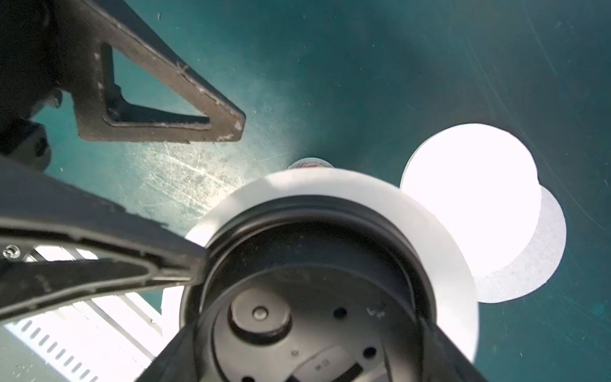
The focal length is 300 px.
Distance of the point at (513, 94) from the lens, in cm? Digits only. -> 26.8
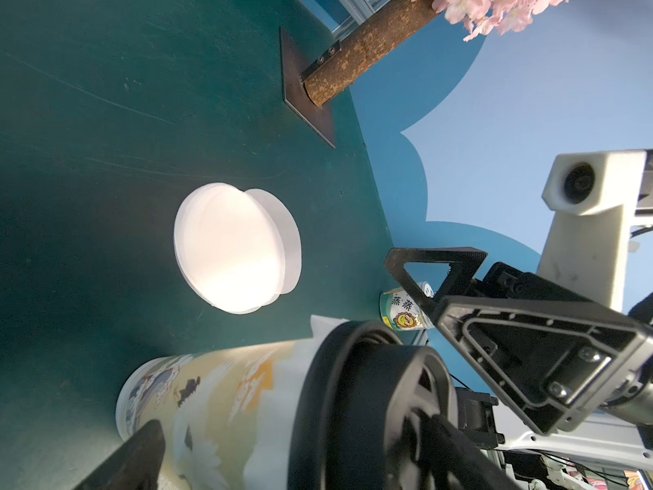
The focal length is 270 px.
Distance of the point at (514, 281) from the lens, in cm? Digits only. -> 21.0
